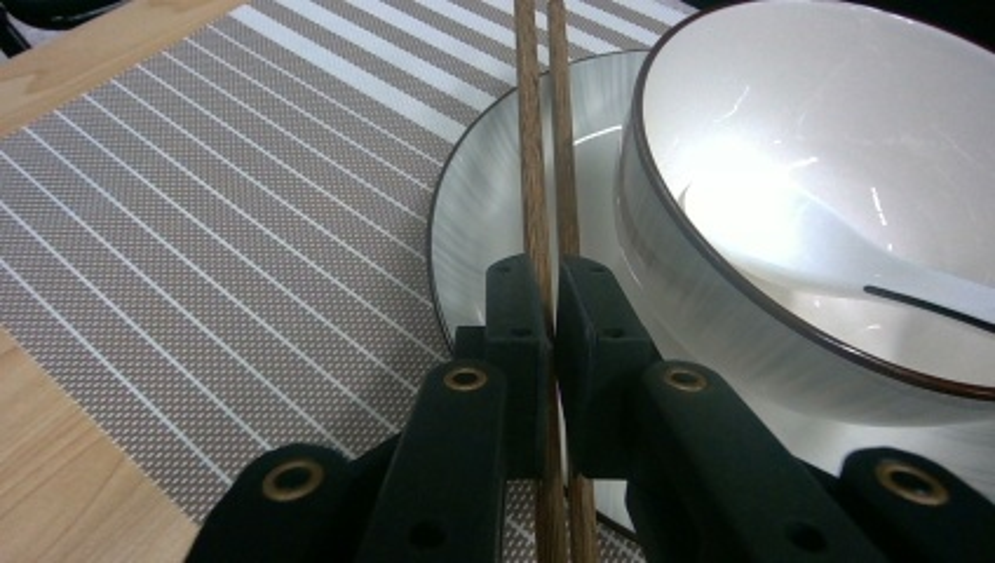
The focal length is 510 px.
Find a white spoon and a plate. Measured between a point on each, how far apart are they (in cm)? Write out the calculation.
White spoon: pixel (775, 231), depth ≈ 14.7 cm
Plate: pixel (475, 226), depth ≈ 16.5 cm
Gap in the image plane ≈ 8.8 cm
Depth gap = 16.5 - 14.7 = 1.8 cm
Total distance = sqrt(gap in the image plane^2 + depth gap^2) = sqrt(8.8^2 + 1.8^2) = 9.0 cm
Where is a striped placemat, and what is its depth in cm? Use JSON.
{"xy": [217, 193], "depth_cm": 19.1}
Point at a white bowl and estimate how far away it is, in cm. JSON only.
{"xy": [824, 97], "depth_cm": 14.7}
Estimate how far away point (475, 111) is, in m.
0.219
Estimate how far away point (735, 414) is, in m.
0.065
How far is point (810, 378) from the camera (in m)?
0.095
